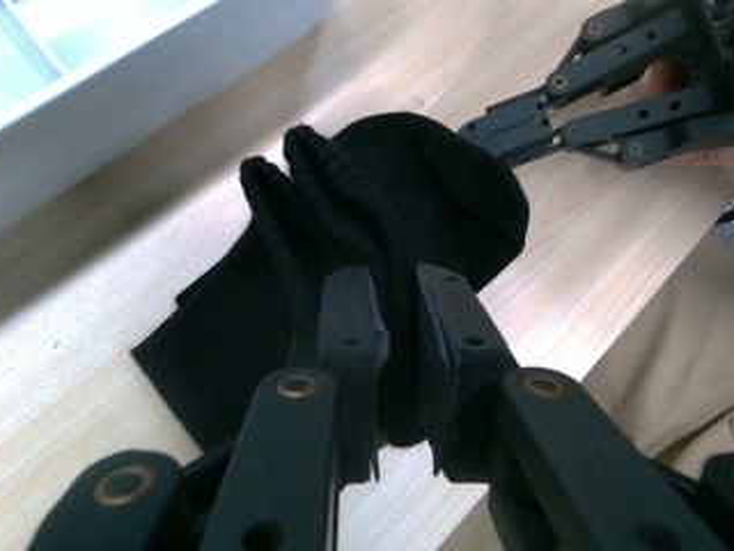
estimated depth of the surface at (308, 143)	15 centimetres
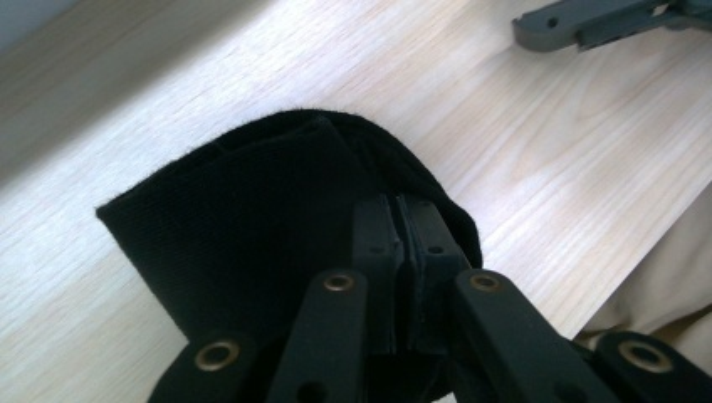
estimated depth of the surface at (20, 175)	10 centimetres
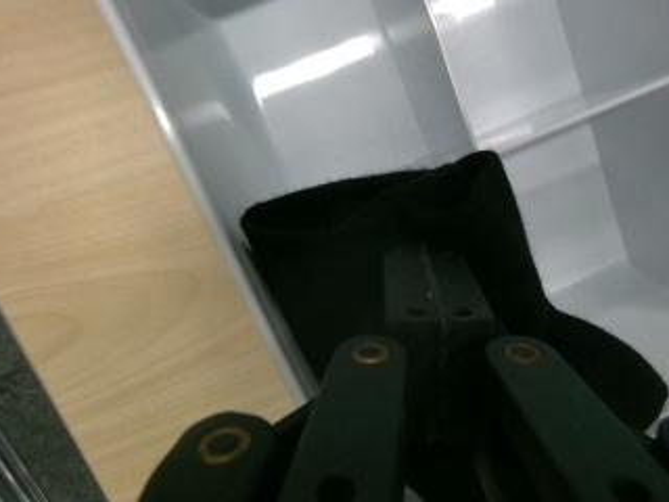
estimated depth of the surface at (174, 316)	18 centimetres
